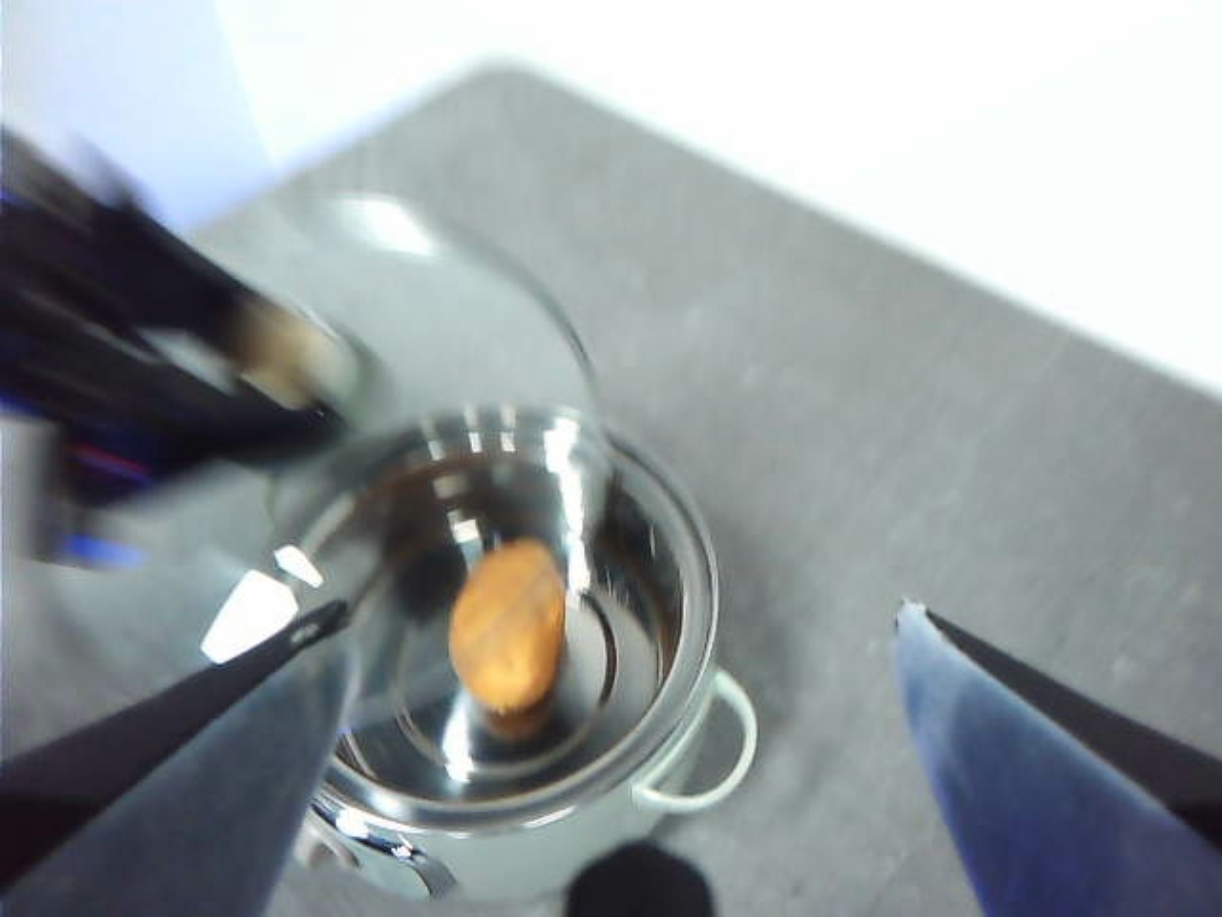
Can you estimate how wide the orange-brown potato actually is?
The real-world width of the orange-brown potato is close to 60 millimeters.
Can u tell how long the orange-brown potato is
The length of the orange-brown potato is about 92 millimeters.
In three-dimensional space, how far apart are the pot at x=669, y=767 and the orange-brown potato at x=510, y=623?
A straight line from the pot to the orange-brown potato would be 116 millimeters long.
